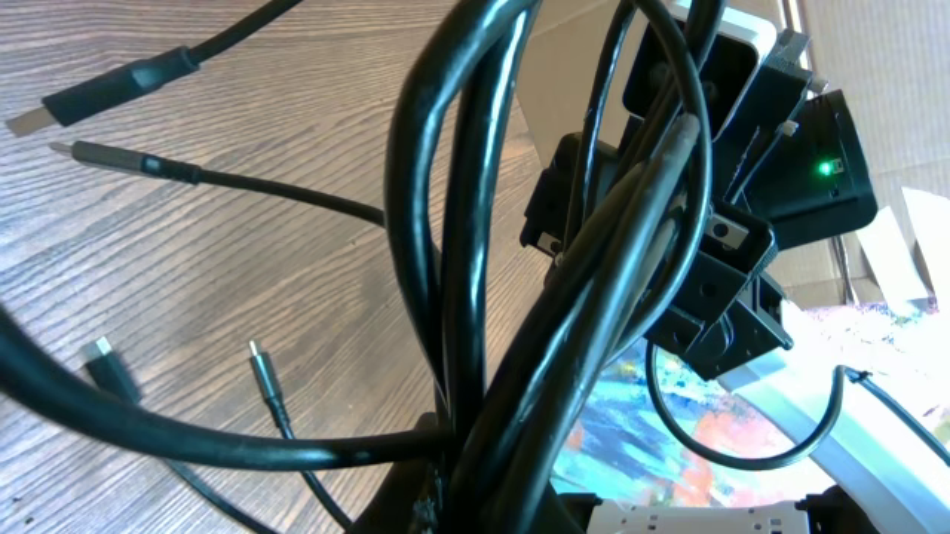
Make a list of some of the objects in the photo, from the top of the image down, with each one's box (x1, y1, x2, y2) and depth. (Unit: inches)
black USB cable: [50, 141, 384, 227]; 13.1 in
black USB cable: [83, 337, 276, 534]; 12.6 in
black USB cable: [249, 340, 352, 531]; 16.1 in

